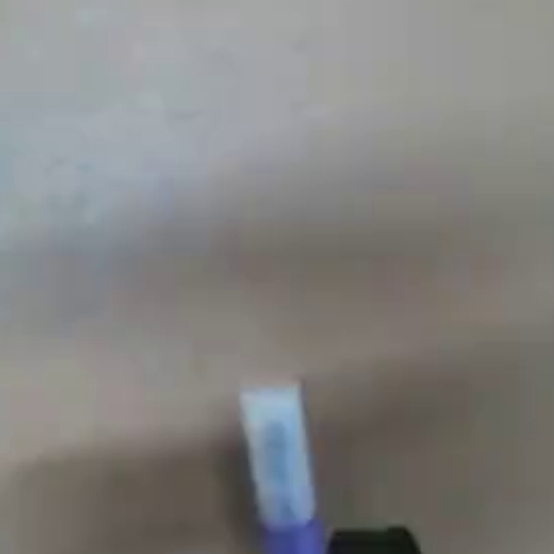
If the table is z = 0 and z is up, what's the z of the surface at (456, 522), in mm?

Approx. 0 millimeters.

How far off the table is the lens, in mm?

Approx. 211 millimeters.

